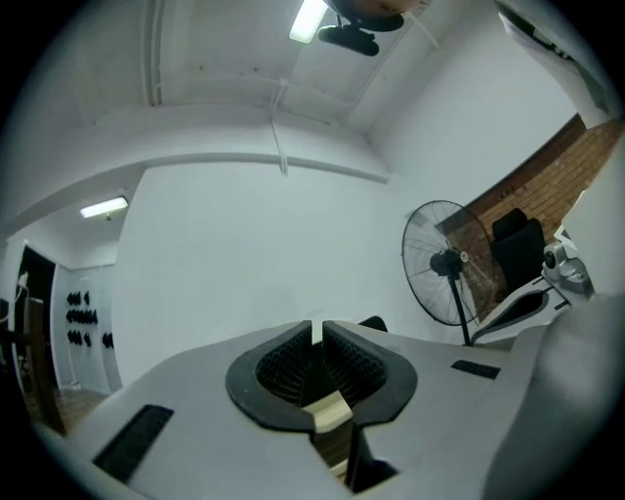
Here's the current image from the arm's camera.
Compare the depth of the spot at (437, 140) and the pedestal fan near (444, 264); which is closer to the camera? the pedestal fan near (444, 264)
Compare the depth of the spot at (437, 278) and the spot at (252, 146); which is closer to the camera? the spot at (437, 278)
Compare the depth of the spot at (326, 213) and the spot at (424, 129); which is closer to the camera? the spot at (326, 213)
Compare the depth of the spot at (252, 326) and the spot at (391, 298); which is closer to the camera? the spot at (252, 326)
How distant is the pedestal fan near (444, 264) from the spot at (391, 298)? 42.2 centimeters
